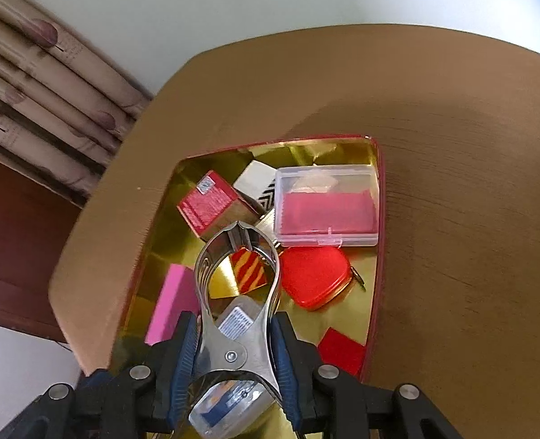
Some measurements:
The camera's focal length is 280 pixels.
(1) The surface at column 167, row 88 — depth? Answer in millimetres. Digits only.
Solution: 494
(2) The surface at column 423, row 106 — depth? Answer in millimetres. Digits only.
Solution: 228
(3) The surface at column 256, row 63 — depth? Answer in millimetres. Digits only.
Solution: 386
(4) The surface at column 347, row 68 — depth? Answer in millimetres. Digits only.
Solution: 295
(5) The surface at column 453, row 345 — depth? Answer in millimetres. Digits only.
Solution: 139
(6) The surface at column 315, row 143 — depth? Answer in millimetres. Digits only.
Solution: 196
